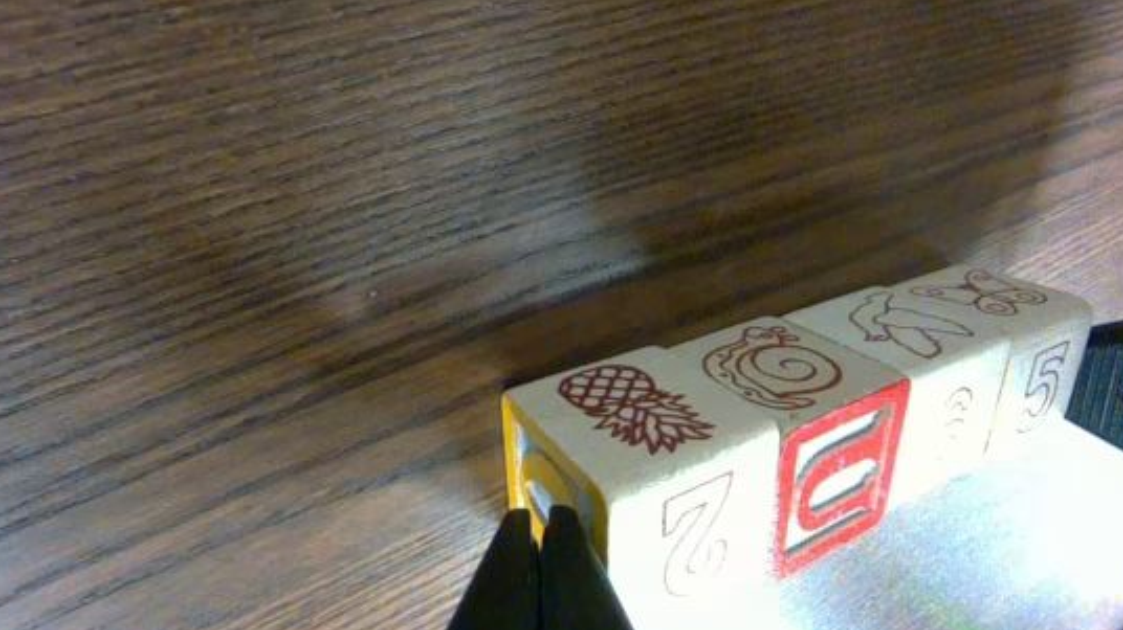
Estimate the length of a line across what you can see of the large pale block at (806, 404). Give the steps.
True span ≈ 4.1 cm
Opposite edges: (766, 318), (866, 530)
Apparent span = sqrt((866 - 766)^2 + (530 - 318)^2) = 234 px
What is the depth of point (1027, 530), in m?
0.247
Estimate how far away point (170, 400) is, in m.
0.084
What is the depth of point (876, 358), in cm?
11.6
